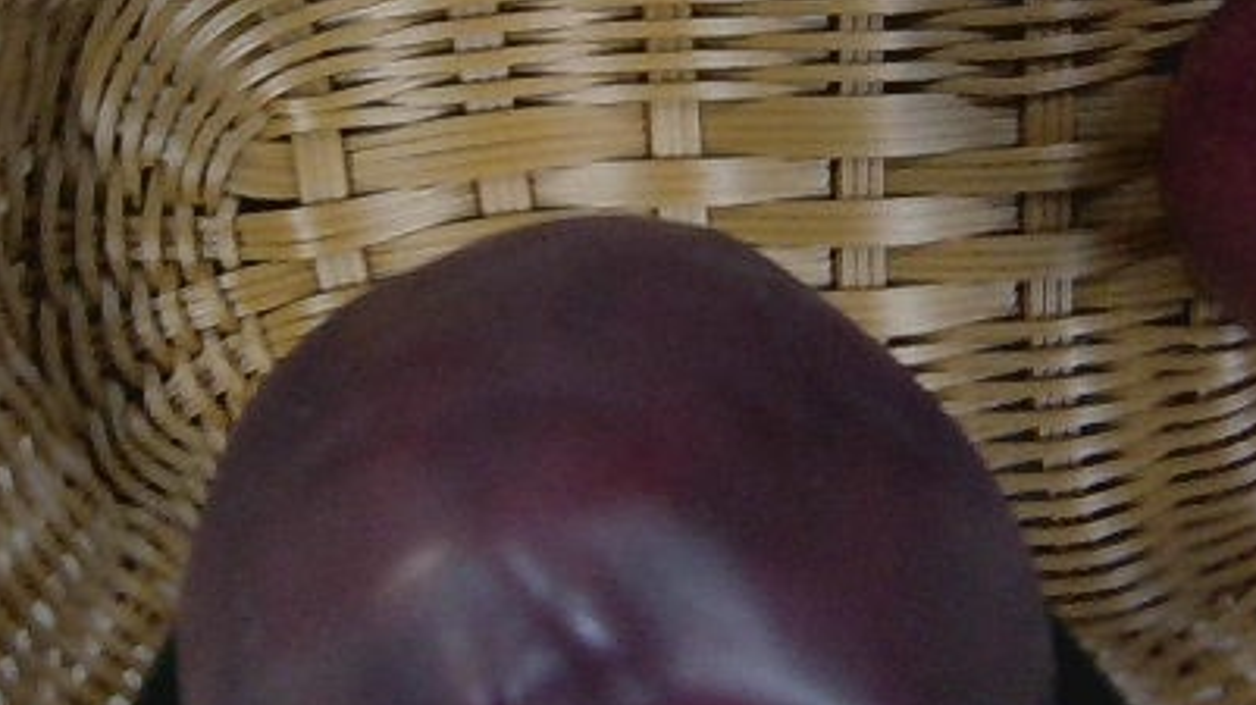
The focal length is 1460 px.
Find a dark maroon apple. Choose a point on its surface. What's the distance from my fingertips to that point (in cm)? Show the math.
Where the fingertips would meet: pixel (605, 665), depth ≈ 16.0 cm
Dark maroon apple: pixel (599, 578), depth ≈ 11.0 cm
Ahead = object depth - fingertip depth = 11.0 - 16.0 = -5.0 cm
Right of the fingertips ≈ -0.4 cm
Down from the fingertips ≈ -2.5 cm
Total distance = √(ahead² + right² + down²) = √((-5.0)² + (-0.4)² + (-2.5)²) = 5.6 cm
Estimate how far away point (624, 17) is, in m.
0.26
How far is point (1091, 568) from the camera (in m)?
0.28
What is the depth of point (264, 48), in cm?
25.5
